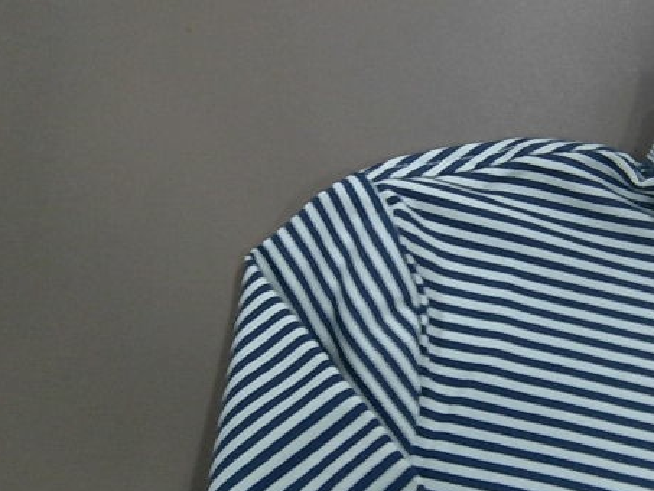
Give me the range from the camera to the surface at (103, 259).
About 0.232 metres from the camera.
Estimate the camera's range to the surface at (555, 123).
About 0.265 metres.
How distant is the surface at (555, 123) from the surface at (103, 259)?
Straight line: 0.177 metres.
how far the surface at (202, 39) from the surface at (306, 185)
0.071 metres
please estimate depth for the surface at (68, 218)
Estimated at 0.236 metres.
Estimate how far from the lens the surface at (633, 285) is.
The camera is 0.243 metres from the surface at (633, 285).
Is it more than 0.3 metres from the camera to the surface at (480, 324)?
No
